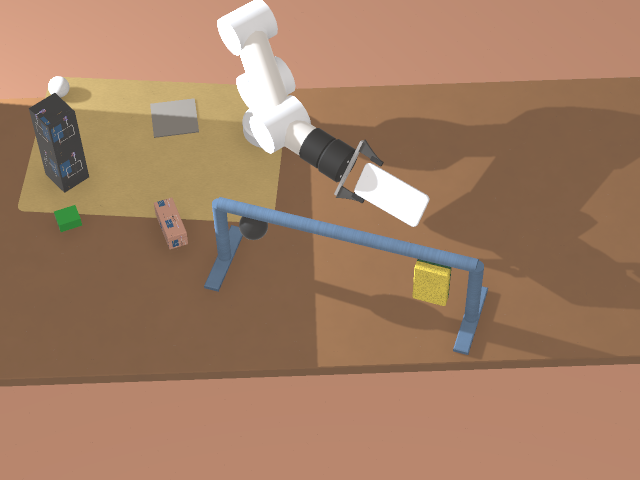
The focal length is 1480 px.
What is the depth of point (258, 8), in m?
2.991
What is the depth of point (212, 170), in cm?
313.9
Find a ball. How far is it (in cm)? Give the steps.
Position in the image: (252, 228)
Opposite edges: (239, 226), (265, 232)
Size in pixels = √((265 - 239)² + (232 - 226)²) = 27 px
Actual size ≈ 5.2 cm
Distance from the camera = focal length · actual size / size in pixels = 1480 · 5.2 / 27 = 285.0 cm
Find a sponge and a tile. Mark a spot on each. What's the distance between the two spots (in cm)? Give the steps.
Sponge: at (431, 282), depth ≈ 279.7 cm
Tile: at (174, 118), depth ≈ 322.6 cm
Gap in the image plane ≈ 62.9 cm
Depth gap = 322.6 - 279.7 = 42.9 cm
Total distance = √(gap in the image plane² + depth gap²) = √(62.9² + 42.9²) = 76.1 cm
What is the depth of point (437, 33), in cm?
429.8
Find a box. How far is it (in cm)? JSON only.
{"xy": [171, 223], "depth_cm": 300.3}
